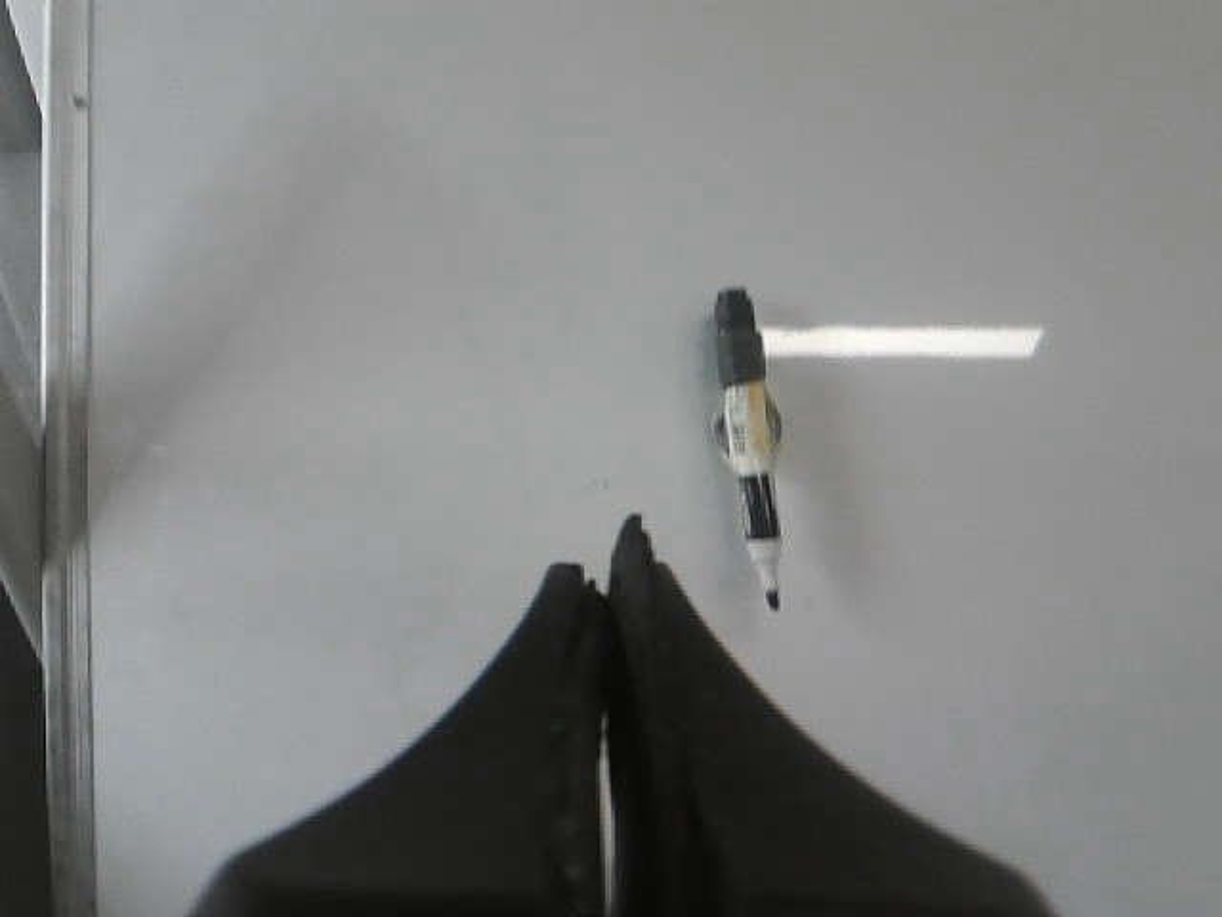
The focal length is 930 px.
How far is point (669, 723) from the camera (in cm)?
8.2
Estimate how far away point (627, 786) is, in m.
0.097
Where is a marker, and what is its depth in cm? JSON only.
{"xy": [739, 344], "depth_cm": 38.2}
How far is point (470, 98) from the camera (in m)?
0.413
